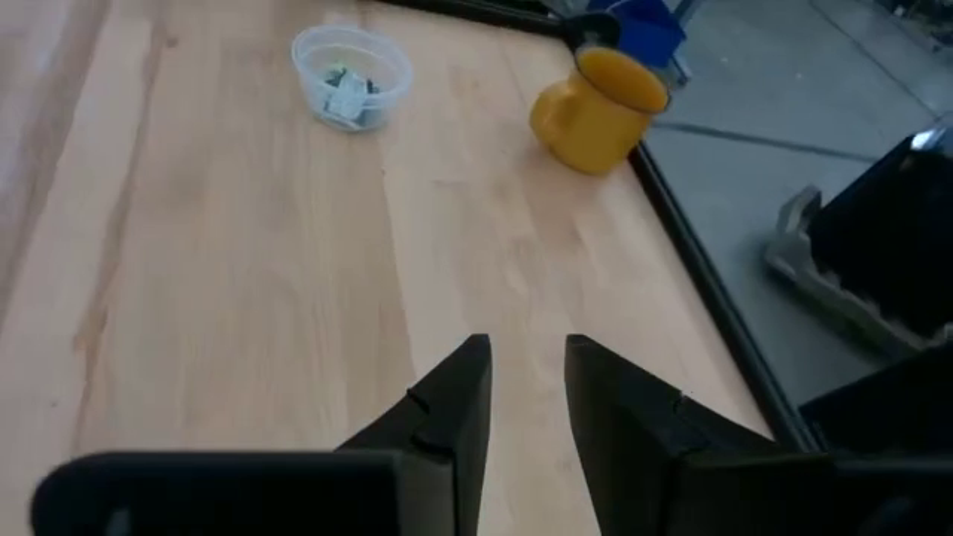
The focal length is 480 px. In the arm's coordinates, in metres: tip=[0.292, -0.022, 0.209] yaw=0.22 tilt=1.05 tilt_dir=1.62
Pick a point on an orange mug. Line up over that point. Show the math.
Orange mug: at (593, 110)
Spot straight below the gripper: (384, 527)
Offset right in the picture ≈ 0.148 m
Offset up in the picture ≈ 0.360 m
Picture right, in the arm's axes = (cos(yaw), sin(yaw)) = (cos(0.22), sin(0.22)) = (0.976, 0.218)
Picture up, in the arm's axes = (-sin(yaw), cos(yaw)) = (-0.218, 0.976)
Move = offset right × picture right + offset up × picture up = 0.148 × (0.976, 0.218) + 0.360 × (-0.218, 0.976) = (0.066, 0.384) m
Target = tip + move = (0.292, -0.022) + (0.066, 0.384) = (0.358, 0.362) m
Length of the move = √(0.066² + 0.384²) = 0.390 m
Lined up before moving (within 0.02 m)? 0.390 ≥ 0.02, so no
